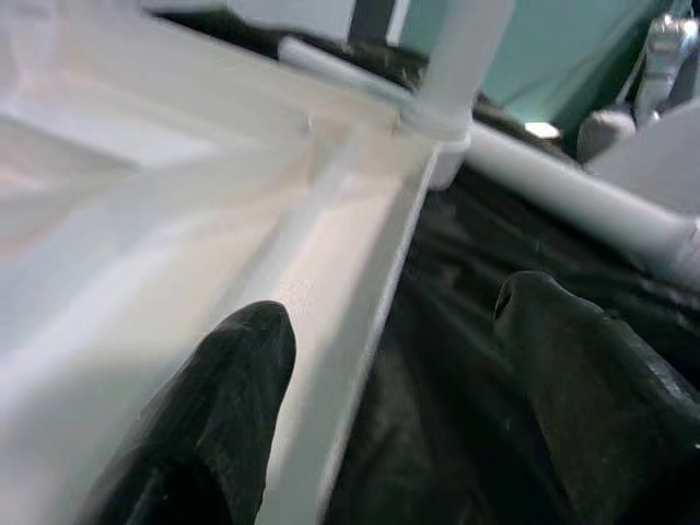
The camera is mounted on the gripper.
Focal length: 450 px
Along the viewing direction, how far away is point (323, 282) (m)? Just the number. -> 0.175
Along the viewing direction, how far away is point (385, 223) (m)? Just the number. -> 0.220
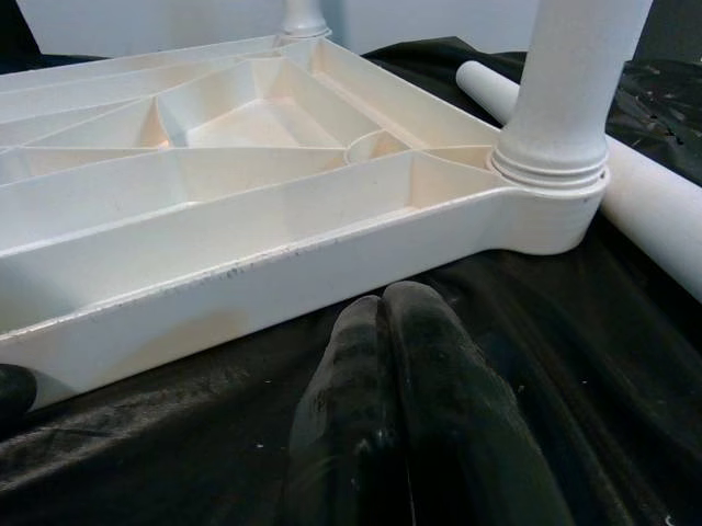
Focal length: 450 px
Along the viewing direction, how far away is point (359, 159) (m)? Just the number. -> 0.225
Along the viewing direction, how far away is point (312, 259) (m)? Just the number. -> 0.156
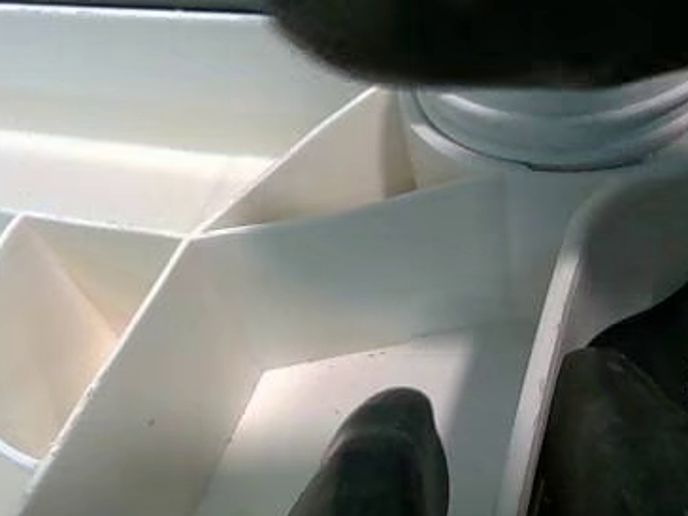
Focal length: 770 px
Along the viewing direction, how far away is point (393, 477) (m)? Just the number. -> 0.071
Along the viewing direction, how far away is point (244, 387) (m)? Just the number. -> 0.142
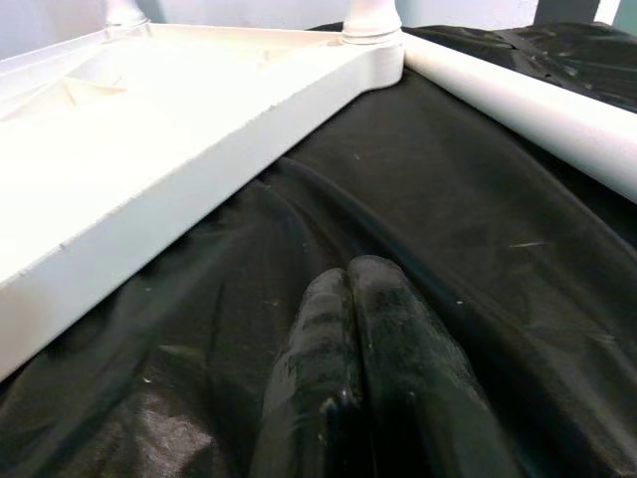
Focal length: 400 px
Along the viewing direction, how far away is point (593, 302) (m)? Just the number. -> 0.114
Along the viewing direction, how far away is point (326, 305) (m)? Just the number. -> 0.073
